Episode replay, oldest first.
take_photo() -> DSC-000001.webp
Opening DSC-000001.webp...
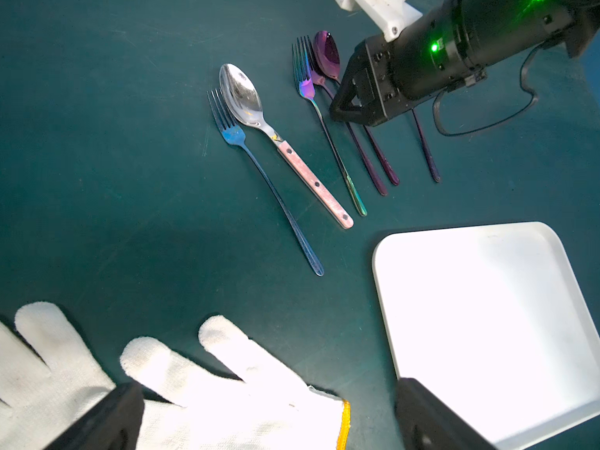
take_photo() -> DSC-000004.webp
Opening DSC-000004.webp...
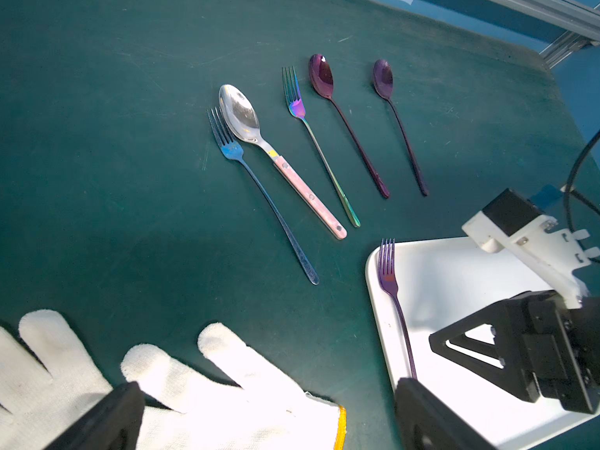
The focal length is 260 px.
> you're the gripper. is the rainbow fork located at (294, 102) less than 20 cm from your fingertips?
Nope
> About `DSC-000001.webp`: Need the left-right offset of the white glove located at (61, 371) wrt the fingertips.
15.1 cm left
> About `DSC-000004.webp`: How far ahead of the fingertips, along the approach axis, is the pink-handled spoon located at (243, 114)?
Around 25.5 cm
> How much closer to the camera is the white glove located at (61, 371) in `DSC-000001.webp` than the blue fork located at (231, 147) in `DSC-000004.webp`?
10.3 cm
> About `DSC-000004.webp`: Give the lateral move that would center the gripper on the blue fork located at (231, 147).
4.2 cm left
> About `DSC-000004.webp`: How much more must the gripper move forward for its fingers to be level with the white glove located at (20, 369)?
Around 6.4 cm
